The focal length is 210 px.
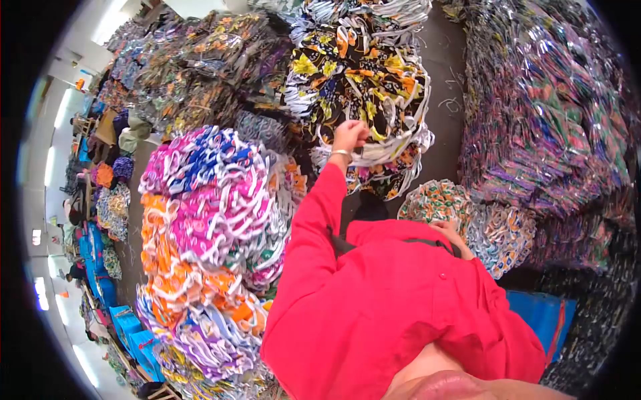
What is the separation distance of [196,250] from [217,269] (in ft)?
0.30

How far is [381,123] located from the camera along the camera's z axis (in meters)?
0.60

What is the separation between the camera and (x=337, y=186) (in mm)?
418

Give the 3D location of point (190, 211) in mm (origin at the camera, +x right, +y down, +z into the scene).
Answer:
(-399, 47, 450)

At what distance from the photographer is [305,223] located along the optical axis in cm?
36.3

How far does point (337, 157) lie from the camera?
1.424ft

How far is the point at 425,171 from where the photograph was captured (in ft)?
4.04

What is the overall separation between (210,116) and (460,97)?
1.56 m

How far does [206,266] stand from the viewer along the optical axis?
45.1cm

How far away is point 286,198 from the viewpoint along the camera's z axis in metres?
0.77

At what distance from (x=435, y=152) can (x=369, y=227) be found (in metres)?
0.99

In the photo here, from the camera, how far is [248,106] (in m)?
0.90

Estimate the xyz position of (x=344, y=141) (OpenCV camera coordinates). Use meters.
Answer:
(0.015, -0.121, 0.456)

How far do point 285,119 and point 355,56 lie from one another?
49.3 cm

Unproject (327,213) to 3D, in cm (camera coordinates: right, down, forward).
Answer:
(-1.8, 3.6, 38.3)

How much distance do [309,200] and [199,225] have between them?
30.1 centimetres

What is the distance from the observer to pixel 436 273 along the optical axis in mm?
235
